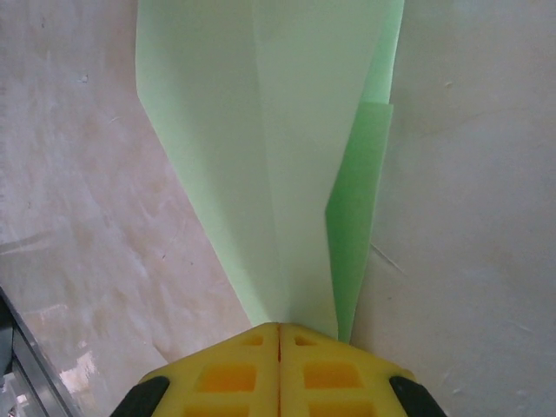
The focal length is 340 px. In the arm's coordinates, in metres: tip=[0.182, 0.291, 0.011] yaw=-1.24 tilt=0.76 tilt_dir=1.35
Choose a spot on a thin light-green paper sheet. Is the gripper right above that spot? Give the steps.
Thin light-green paper sheet: at (265, 93)
Where the gripper would land: (286, 337)
Error right in the picture ≈ -0.004 m
Error up in the picture ≈ 0.067 m
Picture right, in the arm's axes = (cos(yaw), sin(yaw)) = (cos(-1.24), sin(-1.24)) = (0.325, -0.946)
Picture up, in the arm's axes = (-sin(yaw), cos(yaw)) = (0.946, 0.325)
Move = error right × picture right + error up × picture up = -0.004 × (0.325, -0.946) + 0.067 × (0.946, 0.325) = (0.062, 0.026) m
Goal = tip + move = (0.182, 0.291) + (0.062, 0.026) = (0.244, 0.317) m
Distance to move = √(0.062² + 0.026²) = 0.067 m
Lined up (within 0.02 m)? 0.067 ≥ 0.02, so no
